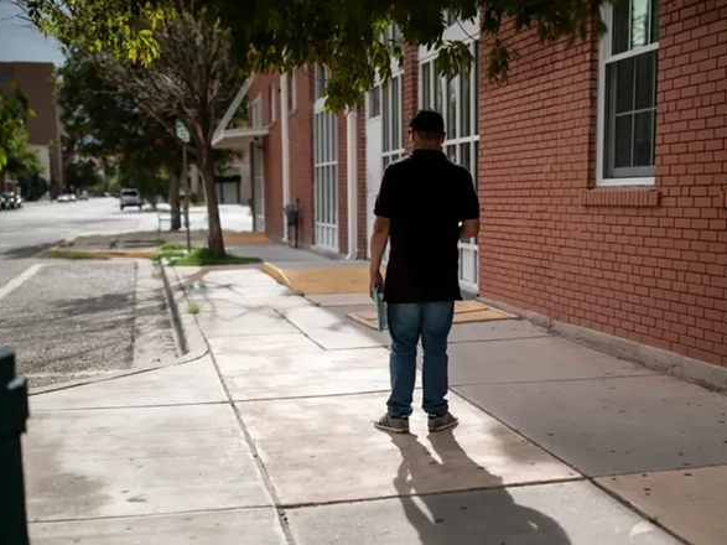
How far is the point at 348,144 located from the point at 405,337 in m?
10.9

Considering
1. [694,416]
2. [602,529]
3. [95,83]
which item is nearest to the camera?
[602,529]

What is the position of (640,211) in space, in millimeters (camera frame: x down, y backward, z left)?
(-476, -6415, -2152)

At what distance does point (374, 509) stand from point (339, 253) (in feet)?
41.6

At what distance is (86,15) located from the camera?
4.57 metres

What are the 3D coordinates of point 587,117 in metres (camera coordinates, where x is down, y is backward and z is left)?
(-1.34, -7.12, -1.93)

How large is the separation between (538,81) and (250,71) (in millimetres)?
4697

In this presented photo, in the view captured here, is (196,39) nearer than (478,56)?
No

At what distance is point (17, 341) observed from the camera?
906 centimetres

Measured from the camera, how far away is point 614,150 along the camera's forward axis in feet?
23.2

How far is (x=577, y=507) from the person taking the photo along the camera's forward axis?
377cm

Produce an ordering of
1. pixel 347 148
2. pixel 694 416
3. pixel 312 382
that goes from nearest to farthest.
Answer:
pixel 694 416 → pixel 312 382 → pixel 347 148

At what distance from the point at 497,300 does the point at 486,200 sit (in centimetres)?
114

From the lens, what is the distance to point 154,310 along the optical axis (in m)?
11.6

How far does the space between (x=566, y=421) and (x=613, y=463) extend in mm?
787

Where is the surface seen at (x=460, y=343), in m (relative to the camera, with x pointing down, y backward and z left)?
(0.65, -7.51, -0.88)

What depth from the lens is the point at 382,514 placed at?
372 cm

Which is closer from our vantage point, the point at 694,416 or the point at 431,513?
the point at 431,513

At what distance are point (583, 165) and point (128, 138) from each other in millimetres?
22867

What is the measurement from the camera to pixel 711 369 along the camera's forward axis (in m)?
5.68

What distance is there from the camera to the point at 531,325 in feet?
27.0

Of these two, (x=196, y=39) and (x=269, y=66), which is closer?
(x=269, y=66)

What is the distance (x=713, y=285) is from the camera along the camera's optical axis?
18.5ft
